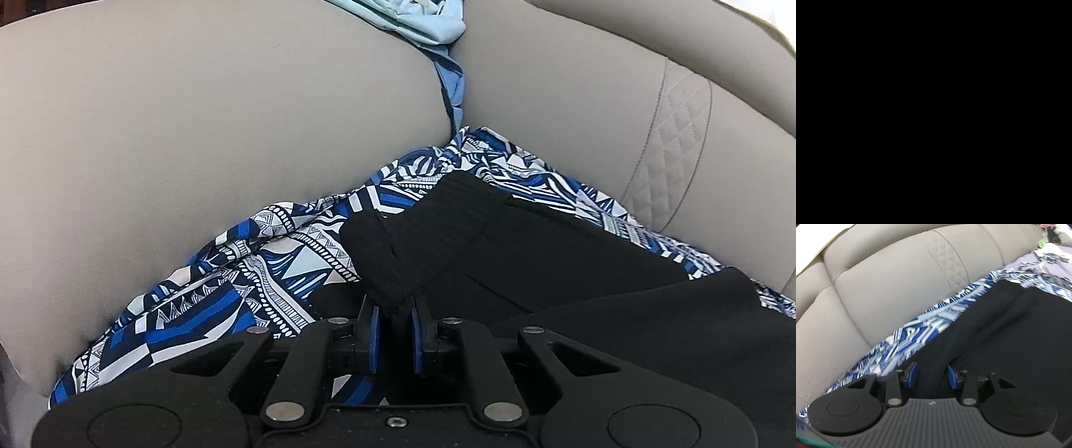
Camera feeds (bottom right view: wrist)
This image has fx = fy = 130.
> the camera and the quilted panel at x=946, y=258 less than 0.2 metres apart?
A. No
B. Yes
A. No
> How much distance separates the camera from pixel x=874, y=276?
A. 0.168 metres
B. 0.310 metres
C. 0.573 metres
B. 0.310 metres
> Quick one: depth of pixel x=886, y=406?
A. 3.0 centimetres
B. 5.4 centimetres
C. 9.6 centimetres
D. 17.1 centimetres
B. 5.4 centimetres
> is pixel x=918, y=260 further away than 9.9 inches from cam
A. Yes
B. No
A. Yes
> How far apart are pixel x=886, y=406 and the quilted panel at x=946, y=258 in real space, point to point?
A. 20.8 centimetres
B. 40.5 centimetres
B. 40.5 centimetres
